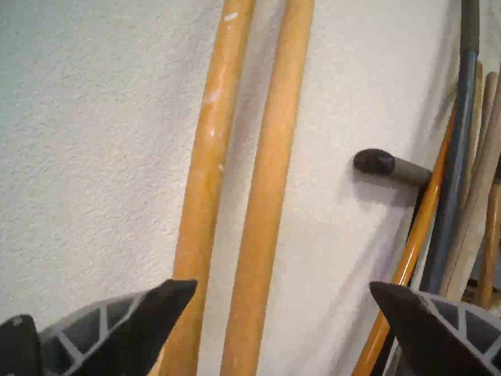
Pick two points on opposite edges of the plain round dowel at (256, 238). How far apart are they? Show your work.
Actual span ≈ 2.9 cm
Edge pixels: (242, 236), (276, 242)
Span in the image = √((276 − 242)² + (242 − 236)²) = 35 px
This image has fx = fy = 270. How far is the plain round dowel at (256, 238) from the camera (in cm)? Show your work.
Depth = focal length × actual span ÷ span in the image = 270 × 2.9 ÷ 35 = 22.4 cm
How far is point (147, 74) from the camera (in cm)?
21.5
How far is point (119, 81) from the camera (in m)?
0.204
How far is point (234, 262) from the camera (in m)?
0.316
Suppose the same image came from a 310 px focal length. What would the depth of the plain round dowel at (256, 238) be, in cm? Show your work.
Depth = focal length × actual span ÷ span in the image = 310 × 2.9 ÷ 35 = 25.7 cm
